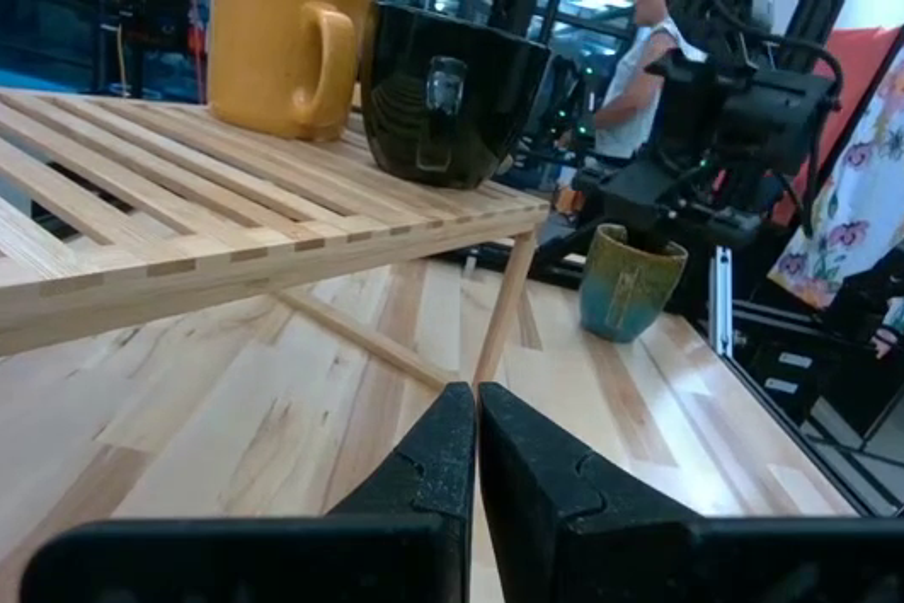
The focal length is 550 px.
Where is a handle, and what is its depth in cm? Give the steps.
Position in the image: (446, 75)
Opposite edges: (431, 171), (450, 58)
Span in the image = sqrt((450 - 431)^2 + (171 - 58)^2) = 115 px
Actual span ≈ 6.1 cm
Depth = focal length * actual span / span in the image = 550 * 6.1 / 115 = 29.2 cm
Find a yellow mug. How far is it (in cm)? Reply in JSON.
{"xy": [285, 41], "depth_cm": 34.0}
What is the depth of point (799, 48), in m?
0.434
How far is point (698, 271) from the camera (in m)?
0.802
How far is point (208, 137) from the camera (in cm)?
31.4
